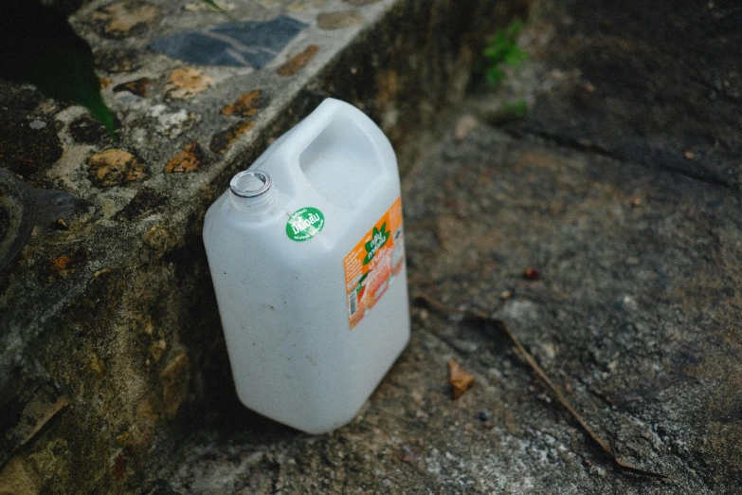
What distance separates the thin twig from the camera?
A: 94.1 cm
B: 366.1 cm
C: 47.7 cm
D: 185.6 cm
A
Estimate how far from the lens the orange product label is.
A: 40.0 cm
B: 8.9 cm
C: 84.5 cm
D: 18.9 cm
C
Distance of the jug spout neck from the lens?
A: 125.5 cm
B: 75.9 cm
B
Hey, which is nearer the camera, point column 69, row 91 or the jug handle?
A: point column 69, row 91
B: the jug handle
A
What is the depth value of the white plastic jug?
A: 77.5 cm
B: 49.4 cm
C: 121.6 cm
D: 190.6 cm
A
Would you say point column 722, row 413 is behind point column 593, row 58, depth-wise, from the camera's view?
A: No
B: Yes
A
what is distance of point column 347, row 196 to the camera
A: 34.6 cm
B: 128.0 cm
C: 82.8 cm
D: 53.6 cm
C
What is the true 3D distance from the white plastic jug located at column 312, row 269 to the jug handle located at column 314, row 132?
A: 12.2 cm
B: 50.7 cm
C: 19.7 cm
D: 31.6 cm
A
